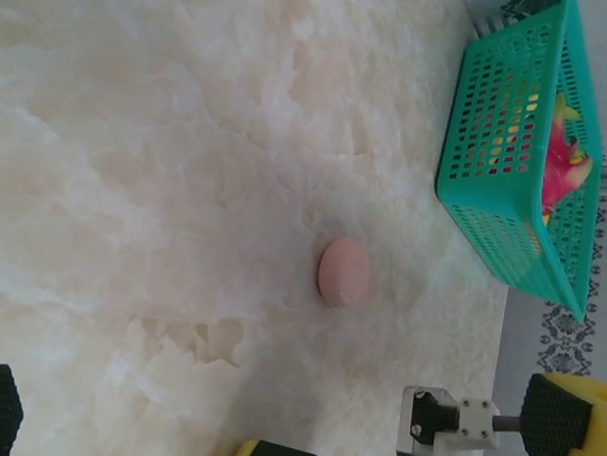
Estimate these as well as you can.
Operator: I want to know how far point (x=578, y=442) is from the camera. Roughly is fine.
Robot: I'd estimate 8 cm.
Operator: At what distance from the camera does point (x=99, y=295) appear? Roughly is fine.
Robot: It's 22 cm away.
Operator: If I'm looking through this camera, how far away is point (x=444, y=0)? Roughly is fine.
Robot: Somewhere near 53 cm.
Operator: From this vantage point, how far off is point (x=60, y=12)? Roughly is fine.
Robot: 20 cm, roughly.
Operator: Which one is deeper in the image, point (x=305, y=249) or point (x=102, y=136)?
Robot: Point (x=305, y=249) is further away.
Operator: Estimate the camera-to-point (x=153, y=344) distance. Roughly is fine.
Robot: 25 cm.
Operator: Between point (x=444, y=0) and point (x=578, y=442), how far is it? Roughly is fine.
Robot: ~53 cm
